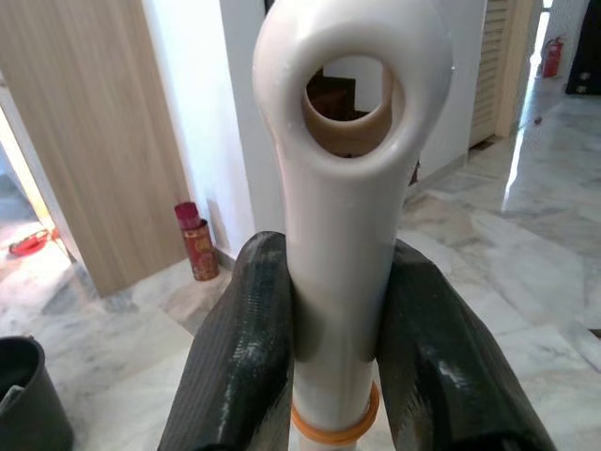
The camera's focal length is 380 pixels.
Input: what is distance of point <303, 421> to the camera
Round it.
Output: 9 cm
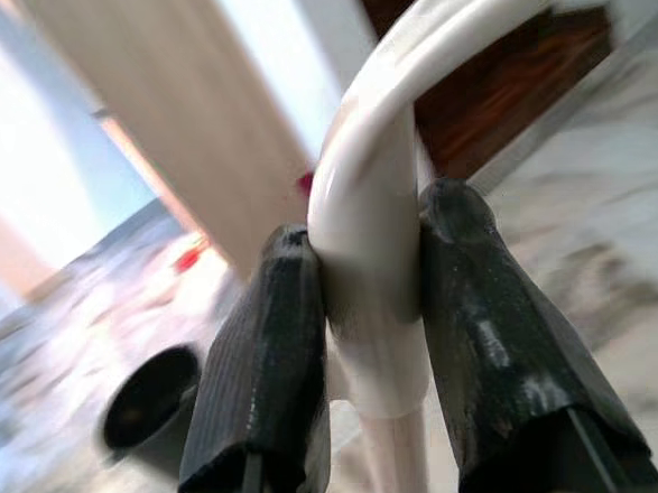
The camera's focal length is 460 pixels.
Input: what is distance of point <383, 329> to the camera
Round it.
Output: 9 cm
